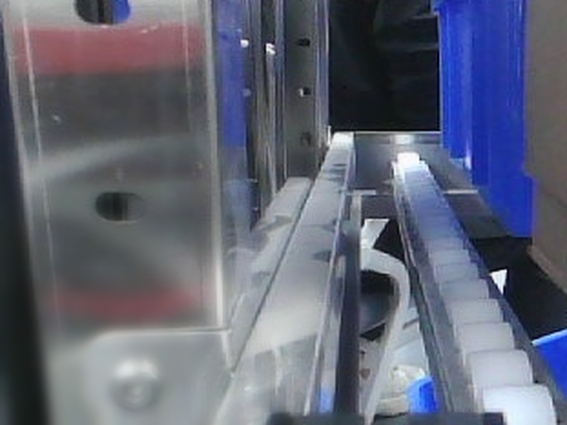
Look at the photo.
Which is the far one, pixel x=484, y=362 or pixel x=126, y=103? Comparing pixel x=484, y=362 with pixel x=126, y=103, the object at greater depth is pixel x=484, y=362.
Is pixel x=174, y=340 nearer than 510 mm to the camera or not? Yes.
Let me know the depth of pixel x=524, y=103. Pixel x=524, y=103 is at a depth of 484 mm.
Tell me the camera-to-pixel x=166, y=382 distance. The range from the camera to pixel x=166, y=382 is 252 mm.
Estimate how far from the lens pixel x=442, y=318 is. The camera sees pixel x=442, y=318 at a depth of 336 mm.
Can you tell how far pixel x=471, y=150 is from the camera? In this image, the depth of pixel x=471, y=150 is roughly 685 mm.
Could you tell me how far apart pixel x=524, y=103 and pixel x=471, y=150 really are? The vector from pixel x=524, y=103 to pixel x=471, y=150 has a length of 202 mm.
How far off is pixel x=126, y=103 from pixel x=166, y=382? Measured point to point, pixel x=166, y=382 and pixel x=126, y=103 are 78 mm apart.
